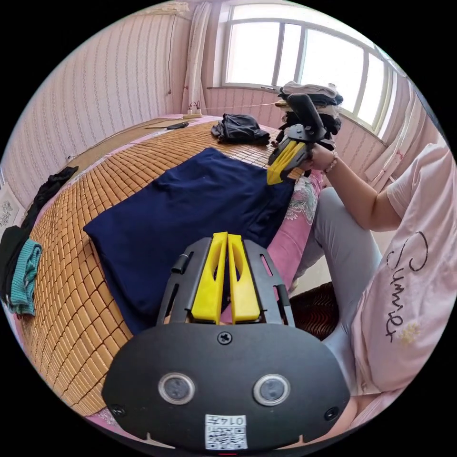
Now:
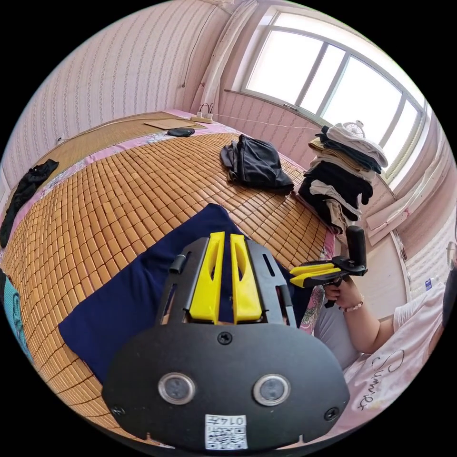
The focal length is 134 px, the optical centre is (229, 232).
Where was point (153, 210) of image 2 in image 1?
[166, 162]
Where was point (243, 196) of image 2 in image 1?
[230, 147]
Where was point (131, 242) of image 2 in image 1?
[153, 176]
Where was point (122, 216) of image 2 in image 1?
[145, 169]
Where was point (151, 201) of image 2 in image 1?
[164, 159]
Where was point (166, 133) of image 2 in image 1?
[166, 128]
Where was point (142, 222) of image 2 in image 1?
[160, 167]
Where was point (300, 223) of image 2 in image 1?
hidden
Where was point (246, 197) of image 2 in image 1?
[233, 147]
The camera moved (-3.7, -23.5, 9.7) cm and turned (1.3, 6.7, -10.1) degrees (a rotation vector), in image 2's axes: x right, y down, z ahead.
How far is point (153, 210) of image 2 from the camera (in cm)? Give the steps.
Match in image 1: (166, 162)
Lens distortion: too large to triangulate
Depth by eye ≈ 30.4 cm
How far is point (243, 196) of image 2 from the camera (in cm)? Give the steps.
Match in image 1: (230, 147)
Lens distortion: too large to triangulate
Depth by eye ≈ 41.7 cm
